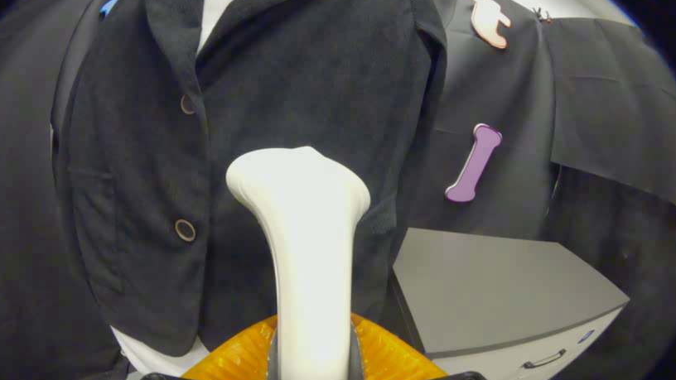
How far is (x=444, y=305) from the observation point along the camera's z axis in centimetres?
25.5

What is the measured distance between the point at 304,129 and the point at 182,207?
5.12 inches

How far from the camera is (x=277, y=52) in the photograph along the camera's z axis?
20.0 cm

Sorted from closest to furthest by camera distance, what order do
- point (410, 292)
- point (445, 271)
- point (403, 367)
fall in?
point (403, 367), point (410, 292), point (445, 271)

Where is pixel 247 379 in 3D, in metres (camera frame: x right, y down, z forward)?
(-0.032, 0.078, 0.068)

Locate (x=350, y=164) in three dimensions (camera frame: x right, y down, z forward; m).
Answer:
(0.011, -0.026, 0.231)

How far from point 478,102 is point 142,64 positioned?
85.5cm

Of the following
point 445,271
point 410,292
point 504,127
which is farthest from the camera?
point 504,127

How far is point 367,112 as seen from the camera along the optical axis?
22.8 cm

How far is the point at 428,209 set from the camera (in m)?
0.814

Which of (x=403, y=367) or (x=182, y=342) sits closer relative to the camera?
(x=403, y=367)

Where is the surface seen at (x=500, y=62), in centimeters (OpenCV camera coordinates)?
(56.5, -51.4, 67.8)

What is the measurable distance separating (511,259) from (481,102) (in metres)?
0.593

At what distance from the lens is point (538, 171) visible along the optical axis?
0.793 m

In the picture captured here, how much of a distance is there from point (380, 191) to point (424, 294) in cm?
15.3

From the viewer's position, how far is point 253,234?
0.220 meters

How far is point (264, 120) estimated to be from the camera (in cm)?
21.0

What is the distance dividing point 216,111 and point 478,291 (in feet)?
1.220

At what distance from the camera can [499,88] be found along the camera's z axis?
0.712m

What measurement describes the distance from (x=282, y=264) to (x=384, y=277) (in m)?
0.179

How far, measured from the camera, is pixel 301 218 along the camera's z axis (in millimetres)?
127

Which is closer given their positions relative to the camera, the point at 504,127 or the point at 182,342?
the point at 182,342

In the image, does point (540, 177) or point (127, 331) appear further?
point (540, 177)
